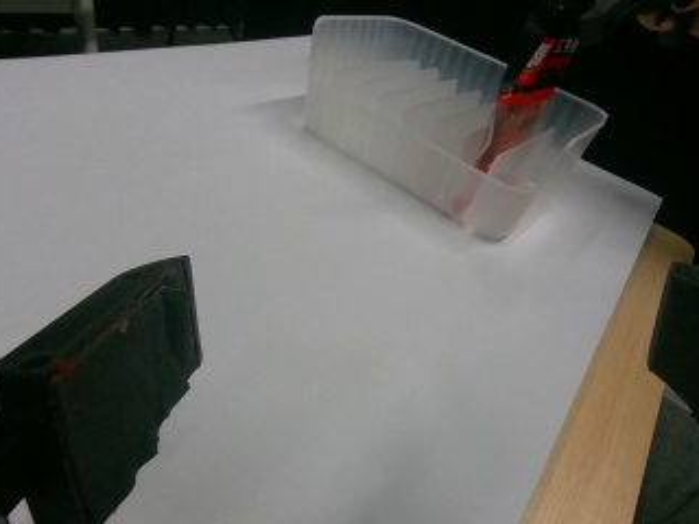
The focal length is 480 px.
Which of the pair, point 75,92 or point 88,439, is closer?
point 88,439

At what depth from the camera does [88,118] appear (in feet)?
1.206

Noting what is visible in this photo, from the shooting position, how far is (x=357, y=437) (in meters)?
0.211

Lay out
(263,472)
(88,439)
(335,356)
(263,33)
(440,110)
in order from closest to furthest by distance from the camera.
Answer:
(88,439) → (263,472) → (335,356) → (440,110) → (263,33)

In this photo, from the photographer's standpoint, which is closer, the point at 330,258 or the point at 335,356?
the point at 335,356

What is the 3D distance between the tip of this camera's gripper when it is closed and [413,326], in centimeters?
16.4

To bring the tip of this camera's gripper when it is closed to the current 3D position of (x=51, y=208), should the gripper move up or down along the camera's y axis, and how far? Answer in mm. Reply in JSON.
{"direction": "up", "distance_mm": 38}

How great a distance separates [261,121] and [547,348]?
306 millimetres

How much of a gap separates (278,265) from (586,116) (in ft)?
0.955

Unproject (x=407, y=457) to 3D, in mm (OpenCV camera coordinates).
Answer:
(26, 87, 209)

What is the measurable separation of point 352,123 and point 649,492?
13.03 inches

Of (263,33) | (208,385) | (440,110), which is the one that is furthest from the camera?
(263,33)

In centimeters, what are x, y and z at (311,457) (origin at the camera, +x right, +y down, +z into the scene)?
(-1.6, 8.2, 20.0)

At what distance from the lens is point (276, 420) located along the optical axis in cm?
21.0

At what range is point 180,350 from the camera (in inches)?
3.30

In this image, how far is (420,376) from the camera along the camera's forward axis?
24.5 cm

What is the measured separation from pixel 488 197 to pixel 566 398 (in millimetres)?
149

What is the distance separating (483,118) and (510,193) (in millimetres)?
77

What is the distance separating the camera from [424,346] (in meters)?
0.262

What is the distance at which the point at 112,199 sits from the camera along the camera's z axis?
0.300m

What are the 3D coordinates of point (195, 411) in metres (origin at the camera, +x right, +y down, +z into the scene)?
(-0.065, 0.064, 0.205)

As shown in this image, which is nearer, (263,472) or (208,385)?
(263,472)

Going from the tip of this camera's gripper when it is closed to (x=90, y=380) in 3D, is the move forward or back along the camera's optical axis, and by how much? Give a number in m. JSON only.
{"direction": "back", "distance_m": 0.051}

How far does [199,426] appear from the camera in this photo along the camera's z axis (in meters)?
0.200

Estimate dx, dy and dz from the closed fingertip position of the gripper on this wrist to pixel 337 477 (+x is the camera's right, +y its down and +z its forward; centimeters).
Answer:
(-2.2, 8.1, 8.3)

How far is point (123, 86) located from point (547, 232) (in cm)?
38.5

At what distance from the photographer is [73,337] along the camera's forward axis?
0.207ft
